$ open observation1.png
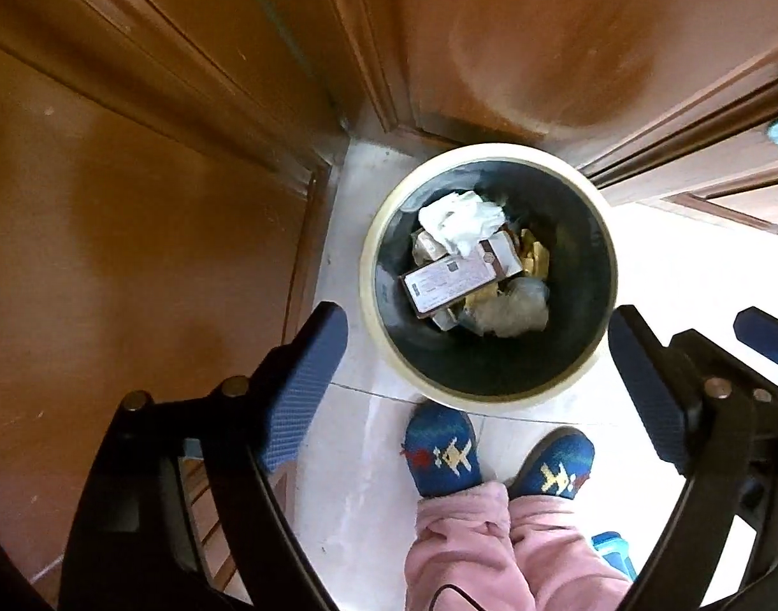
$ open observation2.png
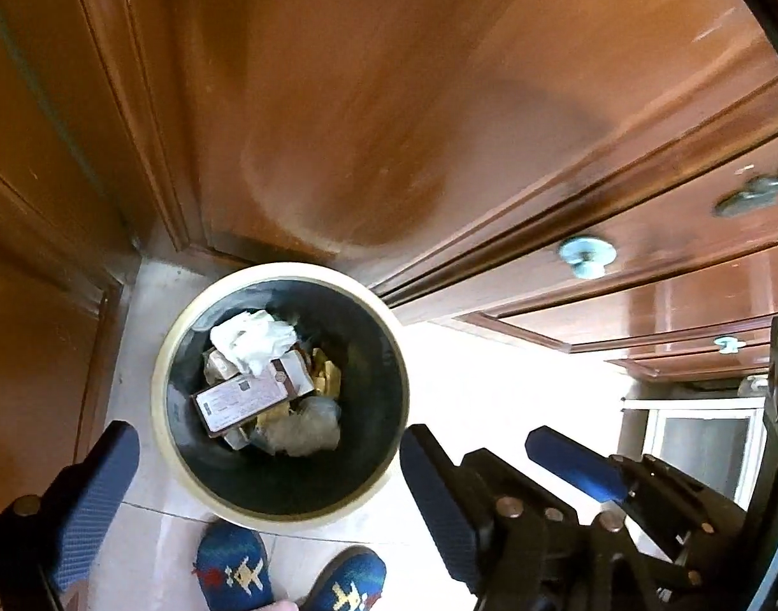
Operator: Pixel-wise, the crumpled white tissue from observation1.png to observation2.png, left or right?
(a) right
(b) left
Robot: (b) left
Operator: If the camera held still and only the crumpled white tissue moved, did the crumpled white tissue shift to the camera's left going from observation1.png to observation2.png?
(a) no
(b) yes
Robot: (b) yes
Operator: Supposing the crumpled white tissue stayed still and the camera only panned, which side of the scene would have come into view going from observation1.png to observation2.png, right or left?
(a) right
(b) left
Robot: (a) right
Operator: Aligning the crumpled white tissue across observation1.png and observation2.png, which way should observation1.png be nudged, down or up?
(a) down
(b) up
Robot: (a) down
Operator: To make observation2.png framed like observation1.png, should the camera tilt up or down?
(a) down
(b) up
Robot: (a) down
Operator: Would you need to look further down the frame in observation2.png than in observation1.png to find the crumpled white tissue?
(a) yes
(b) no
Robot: (a) yes
